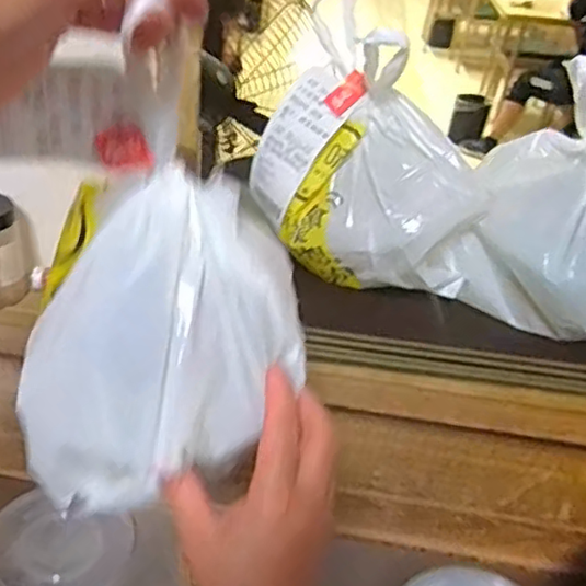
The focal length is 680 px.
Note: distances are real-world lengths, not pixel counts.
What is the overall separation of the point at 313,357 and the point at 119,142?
0.317 m

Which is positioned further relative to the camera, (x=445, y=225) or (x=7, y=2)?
(x=445, y=225)

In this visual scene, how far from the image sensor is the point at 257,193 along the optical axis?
2.017 ft

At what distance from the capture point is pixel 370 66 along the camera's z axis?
1.802 feet

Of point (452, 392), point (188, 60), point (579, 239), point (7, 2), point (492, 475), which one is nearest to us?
point (7, 2)

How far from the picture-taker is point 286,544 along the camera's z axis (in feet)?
1.114

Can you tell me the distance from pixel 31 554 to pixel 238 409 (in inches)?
20.43

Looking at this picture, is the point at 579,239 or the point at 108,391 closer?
the point at 108,391

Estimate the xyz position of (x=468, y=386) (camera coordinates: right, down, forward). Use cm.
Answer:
(15.4, 8.5, 61.8)

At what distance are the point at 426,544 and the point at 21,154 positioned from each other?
68.7cm

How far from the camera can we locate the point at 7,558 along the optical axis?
724 mm

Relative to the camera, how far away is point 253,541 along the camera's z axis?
334mm

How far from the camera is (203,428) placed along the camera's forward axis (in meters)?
0.342

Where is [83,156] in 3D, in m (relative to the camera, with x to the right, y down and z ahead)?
(-0.105, -0.068, 0.340)

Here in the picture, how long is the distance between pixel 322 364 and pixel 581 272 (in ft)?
0.714

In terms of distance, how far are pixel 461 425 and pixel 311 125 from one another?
31.3 centimetres

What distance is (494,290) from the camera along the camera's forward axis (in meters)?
0.637

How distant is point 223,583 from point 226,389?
0.328 ft

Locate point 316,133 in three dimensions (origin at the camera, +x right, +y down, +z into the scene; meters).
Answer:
(0.017, -0.129, 0.583)

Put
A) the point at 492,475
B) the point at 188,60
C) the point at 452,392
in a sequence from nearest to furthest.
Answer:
the point at 188,60, the point at 452,392, the point at 492,475

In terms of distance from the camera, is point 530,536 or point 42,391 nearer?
point 42,391

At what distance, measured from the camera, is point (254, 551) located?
0.334m

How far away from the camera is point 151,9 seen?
28.2cm
